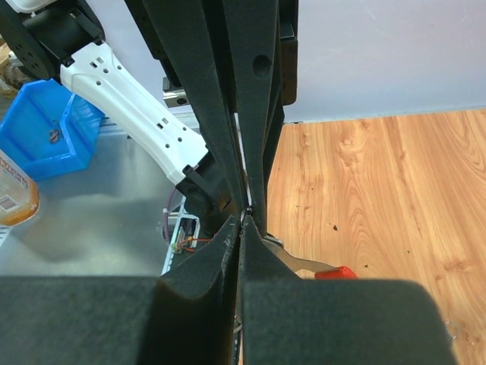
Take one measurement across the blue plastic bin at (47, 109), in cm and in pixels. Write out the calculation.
Actual size ≈ 20.0 cm
Edges: (9, 108), (90, 159)
Size in the image = √((90 − 9)² + (159 − 108)²) = 96 px
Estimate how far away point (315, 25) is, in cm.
59.1
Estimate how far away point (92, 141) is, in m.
0.735
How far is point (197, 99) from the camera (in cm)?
14.0
